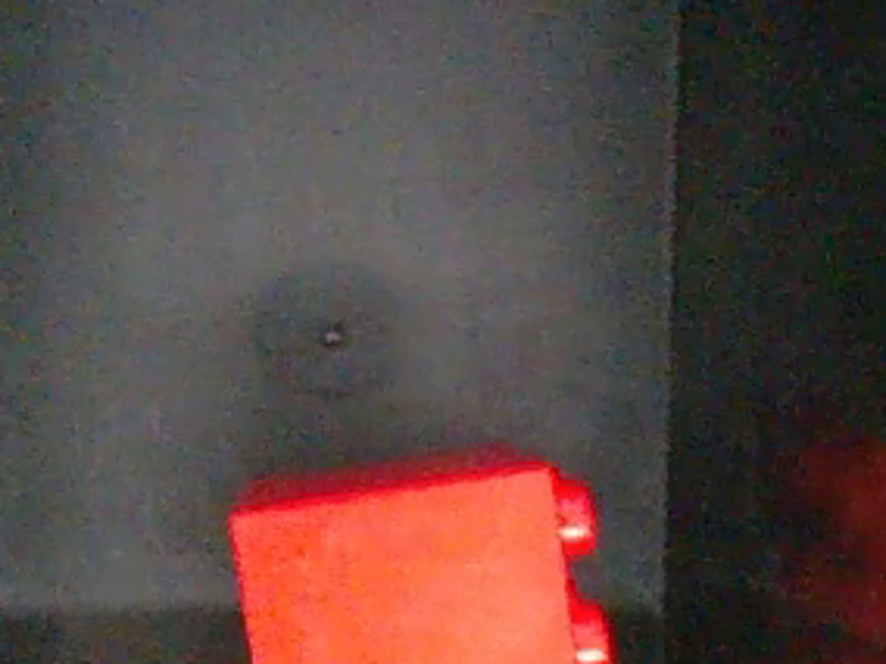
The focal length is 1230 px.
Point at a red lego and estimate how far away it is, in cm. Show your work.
Pixel: (410, 615)
Opposite edges: (246, 637), (577, 587)
Size in the image = sqrt((577 - 246)**2 + (637 - 587)**2) = 335 px
Physical size ~ 4.0 cm
Distance = focal length * physical size / size in the image = 1230 * 4.0 / 335 = 14.7 cm
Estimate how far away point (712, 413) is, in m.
0.163
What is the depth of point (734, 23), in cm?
15.5
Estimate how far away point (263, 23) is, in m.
0.167
